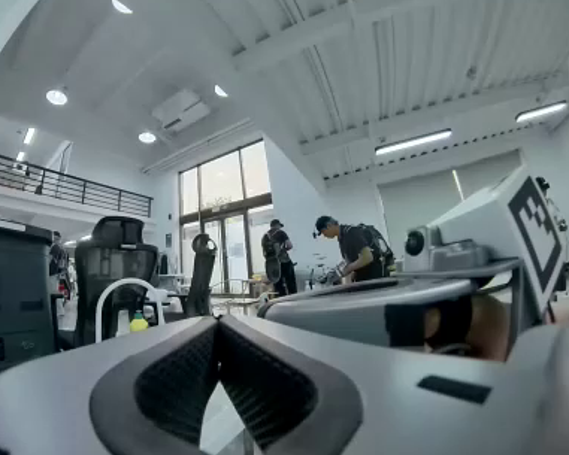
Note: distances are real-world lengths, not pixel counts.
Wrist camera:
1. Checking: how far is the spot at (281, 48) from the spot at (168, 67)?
3.44 meters
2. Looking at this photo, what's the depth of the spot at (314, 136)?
3.30 meters
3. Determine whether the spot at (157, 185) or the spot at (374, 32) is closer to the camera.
the spot at (374, 32)
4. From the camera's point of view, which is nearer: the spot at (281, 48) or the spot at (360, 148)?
the spot at (281, 48)
